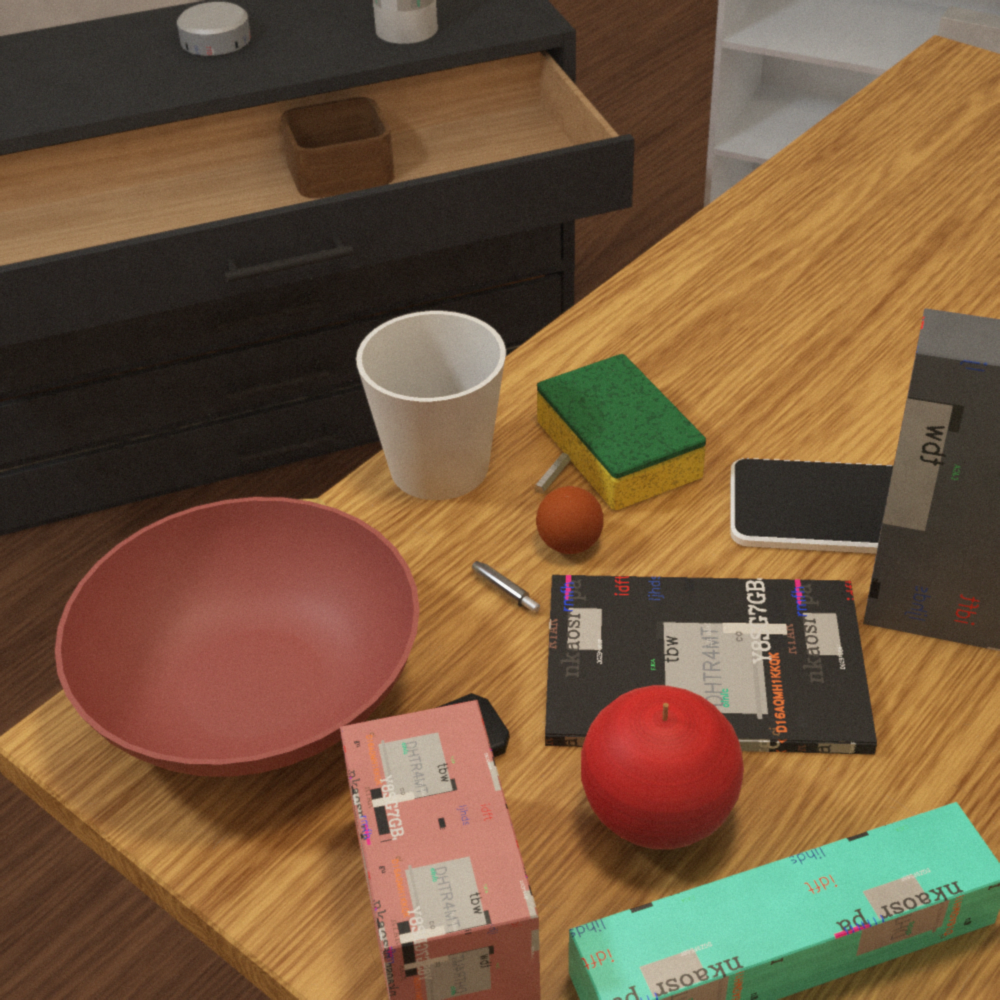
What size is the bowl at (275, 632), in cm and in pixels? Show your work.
Real size ≈ 18.6 cm
Endpoints: (56, 658), (418, 616)
Apparent size = √((418 − 56)² + (658 − 616)²) = 364 px
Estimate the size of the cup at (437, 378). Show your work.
Real size ≈ 11.3 cm
Endpoints: (417, 313), (472, 489)
Apparent size = √((472 − 417)² + (489 − 313)²) = 184 px
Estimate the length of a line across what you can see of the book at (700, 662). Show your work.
Real size ≈ 16.9 cm
Endpoints: (548, 659), (864, 667)
Apparent size = √((864 − 548)² + (667 − 659)²) = 316 px
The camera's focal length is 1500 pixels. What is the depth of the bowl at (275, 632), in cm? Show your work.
Distance = focal length × real size / apparent size = 1500 × 18.6 / 364 = 76.6 cm
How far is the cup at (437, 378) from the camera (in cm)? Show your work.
Distance = focal length × real size / apparent size = 1500 × 11.3 / 184 = 92.1 cm
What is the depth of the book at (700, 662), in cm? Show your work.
Distance = focal length × real size / apparent size = 1500 × 16.9 / 316 = 80.2 cm
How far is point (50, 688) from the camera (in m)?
1.822
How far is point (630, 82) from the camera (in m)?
2.924
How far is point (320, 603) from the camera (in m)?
0.848
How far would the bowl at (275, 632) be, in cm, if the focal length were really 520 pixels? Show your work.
Distance = focal length × real size / apparent size = 520 × 18.6 / 364 = 26.6 cm
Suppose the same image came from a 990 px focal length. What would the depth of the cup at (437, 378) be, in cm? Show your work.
Distance = focal length × real size / apparent size = 990 × 11.3 / 184 = 60.8 cm
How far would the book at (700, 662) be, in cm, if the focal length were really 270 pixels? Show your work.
Distance = focal length × real size / apparent size = 270 × 16.9 / 316 = 14.4 cm
